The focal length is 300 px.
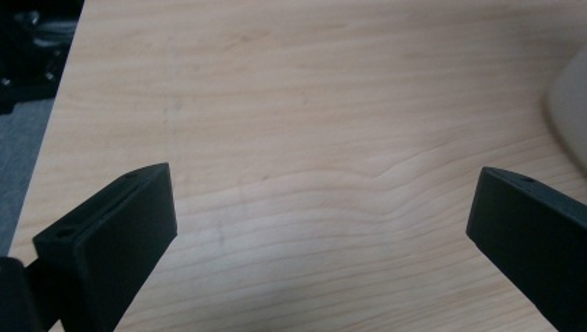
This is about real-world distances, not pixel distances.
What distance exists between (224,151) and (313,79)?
3.64 inches

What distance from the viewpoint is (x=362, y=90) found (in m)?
0.228

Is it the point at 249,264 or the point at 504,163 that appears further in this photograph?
the point at 504,163

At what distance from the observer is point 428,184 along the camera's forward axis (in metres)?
0.182

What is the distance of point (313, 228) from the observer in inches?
6.52

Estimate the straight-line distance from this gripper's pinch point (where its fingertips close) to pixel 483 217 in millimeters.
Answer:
53

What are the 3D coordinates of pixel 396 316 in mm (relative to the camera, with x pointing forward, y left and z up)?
(142, -49, -71)

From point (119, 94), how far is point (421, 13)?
0.281 m

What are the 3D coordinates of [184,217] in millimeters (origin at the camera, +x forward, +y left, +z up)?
(168, 61, -29)

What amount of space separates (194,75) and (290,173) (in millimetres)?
117

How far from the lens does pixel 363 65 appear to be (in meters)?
0.244

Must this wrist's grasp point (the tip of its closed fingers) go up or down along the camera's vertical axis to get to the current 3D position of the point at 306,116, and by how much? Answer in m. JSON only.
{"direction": "up", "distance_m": 0.042}

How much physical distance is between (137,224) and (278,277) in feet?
0.315

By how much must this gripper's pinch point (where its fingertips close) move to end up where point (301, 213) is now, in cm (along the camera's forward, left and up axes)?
(5.7, 0.5, -1.9)

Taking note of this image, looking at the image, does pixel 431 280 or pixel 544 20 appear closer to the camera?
pixel 431 280

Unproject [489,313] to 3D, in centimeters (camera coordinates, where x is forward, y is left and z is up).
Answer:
(14.3, -9.4, -7.1)

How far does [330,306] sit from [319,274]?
0.016 m

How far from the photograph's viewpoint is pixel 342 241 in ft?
0.531

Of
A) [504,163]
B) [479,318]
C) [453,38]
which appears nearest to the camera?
[479,318]

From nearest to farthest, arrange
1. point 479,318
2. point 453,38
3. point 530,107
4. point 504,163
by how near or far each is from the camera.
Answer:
1. point 479,318
2. point 504,163
3. point 530,107
4. point 453,38

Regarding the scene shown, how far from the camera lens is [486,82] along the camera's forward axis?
9.29 inches

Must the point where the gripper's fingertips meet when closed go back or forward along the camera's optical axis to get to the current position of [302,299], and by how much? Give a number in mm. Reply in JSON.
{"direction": "forward", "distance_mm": 32}

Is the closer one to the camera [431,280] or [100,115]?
[431,280]

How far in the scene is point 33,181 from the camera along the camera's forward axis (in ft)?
0.587

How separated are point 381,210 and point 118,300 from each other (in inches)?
5.51

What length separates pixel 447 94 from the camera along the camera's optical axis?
0.227 m

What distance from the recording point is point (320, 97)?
223mm
